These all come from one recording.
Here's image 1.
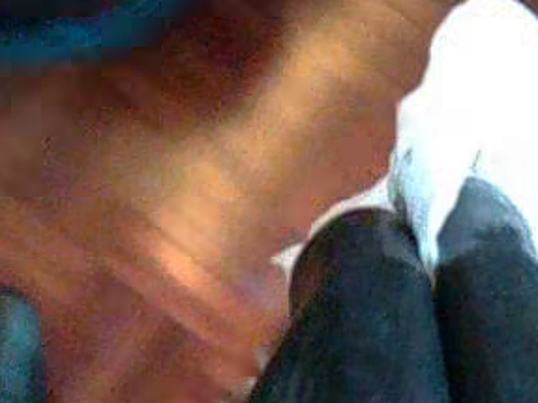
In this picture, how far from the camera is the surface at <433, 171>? approx. 7.7 cm
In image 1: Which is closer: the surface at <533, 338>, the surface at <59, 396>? the surface at <533, 338>
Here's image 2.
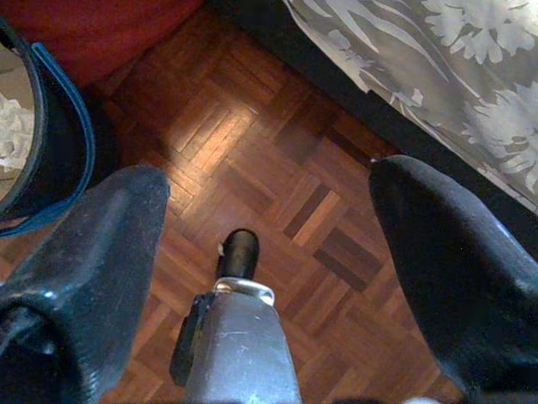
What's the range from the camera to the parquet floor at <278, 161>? approx. 64.7 cm
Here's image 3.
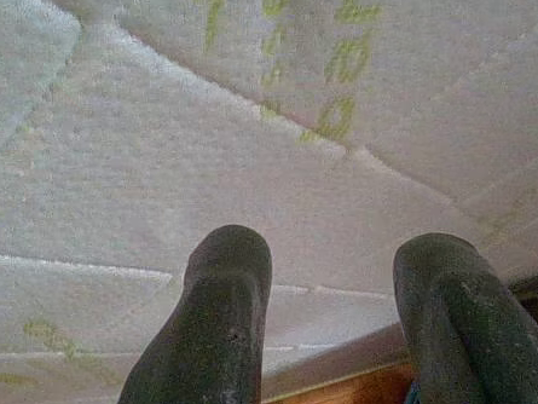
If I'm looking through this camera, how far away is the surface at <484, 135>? approx. 19.7 cm
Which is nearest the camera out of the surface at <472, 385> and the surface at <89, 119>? the surface at <472, 385>
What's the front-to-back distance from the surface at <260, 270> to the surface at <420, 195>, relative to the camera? approx. 13.7 cm
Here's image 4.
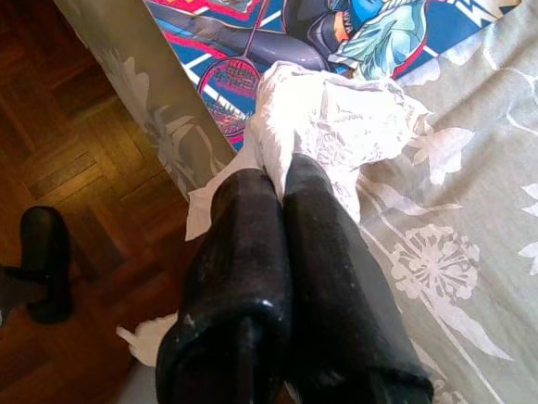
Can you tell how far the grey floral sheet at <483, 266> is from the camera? approx. 19.2 cm
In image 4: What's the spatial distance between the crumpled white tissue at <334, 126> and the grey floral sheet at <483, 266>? approx. 12.5 cm
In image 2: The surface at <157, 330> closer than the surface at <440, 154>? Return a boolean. false
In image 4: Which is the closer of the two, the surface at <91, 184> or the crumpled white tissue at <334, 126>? the crumpled white tissue at <334, 126>
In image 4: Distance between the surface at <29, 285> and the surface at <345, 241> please approx. 68.3 cm
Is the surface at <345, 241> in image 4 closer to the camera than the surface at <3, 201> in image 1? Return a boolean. true
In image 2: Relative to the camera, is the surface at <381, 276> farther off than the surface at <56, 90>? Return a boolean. true
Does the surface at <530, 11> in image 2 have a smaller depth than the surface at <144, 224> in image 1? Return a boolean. true
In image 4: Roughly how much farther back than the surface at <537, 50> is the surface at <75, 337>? approx. 48.7 cm
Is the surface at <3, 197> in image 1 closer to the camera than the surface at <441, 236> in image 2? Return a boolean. false
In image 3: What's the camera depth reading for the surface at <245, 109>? approx. 15.0 cm
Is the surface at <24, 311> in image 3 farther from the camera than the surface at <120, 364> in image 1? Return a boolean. false
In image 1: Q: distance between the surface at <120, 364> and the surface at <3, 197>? approx. 16.2 cm
